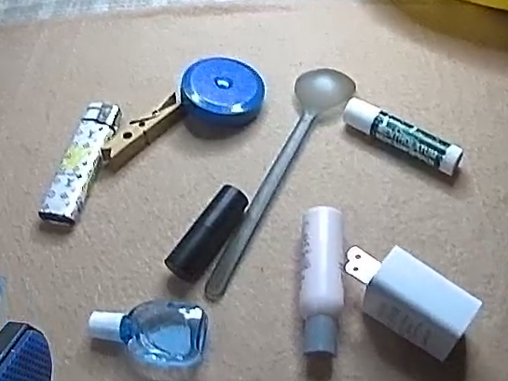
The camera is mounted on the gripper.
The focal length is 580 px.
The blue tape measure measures 5 cm across.
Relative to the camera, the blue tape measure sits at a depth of 33 cm.
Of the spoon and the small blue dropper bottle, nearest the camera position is the small blue dropper bottle.
